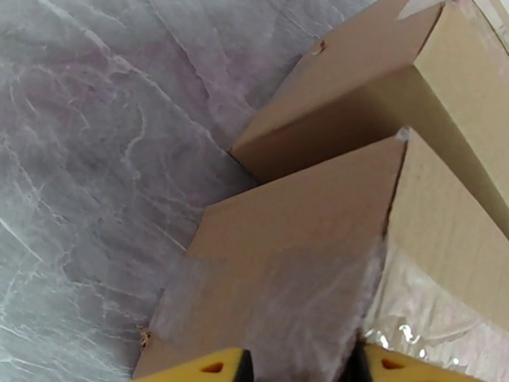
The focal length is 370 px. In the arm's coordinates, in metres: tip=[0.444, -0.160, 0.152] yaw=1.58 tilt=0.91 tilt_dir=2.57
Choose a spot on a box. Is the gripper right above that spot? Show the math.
Box: pixel (369, 243)
Going straight down, the gripper lands at: (312, 358)
Error right in the picture: about 0.012 m
Error up in the picture: about 0.032 m
Picture right, in the arm's axes = (cos(yaw), sin(yaw)) = (cos(1.58), sin(1.58)) = (-0.009, 1.000)
Picture up, in the arm's axes = (-sin(yaw), cos(yaw)) = (-1.000, -0.009)
Move = error right * picture right + error up * picture up = 0.012 * (-0.009, 1.000) + 0.032 * (-1.000, -0.009) = (-0.032, 0.012) m
New position = tip + move = (0.444, -0.160) + (-0.032, 0.012) = (0.412, -0.148) m
Length of the move = sqrt((-0.032)^2 + 0.012^2) = 0.034 m
Lined up (within 0.02 m)? 0.034 >= 0.02, so no
